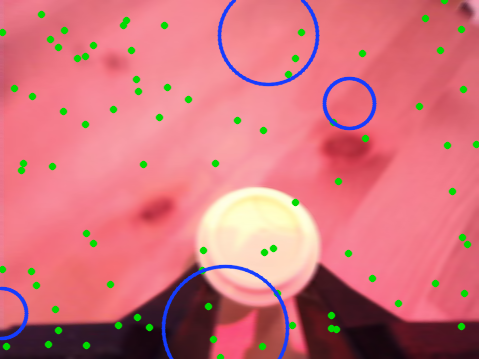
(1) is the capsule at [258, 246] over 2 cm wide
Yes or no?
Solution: Yes.
